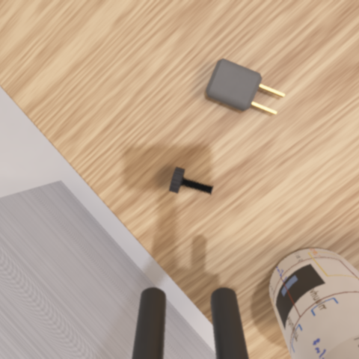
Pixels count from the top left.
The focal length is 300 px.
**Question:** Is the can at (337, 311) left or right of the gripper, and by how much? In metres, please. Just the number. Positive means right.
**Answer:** +0.075

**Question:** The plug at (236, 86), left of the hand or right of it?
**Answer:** right

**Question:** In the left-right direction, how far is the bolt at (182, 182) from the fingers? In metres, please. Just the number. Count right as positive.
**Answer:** -0.002

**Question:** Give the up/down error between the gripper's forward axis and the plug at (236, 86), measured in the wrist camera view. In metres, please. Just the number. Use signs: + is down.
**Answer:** -0.064

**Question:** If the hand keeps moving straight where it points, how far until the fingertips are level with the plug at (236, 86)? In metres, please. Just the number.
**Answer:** 0.119

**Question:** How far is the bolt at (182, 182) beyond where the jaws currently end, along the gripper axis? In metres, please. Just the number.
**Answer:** 0.105

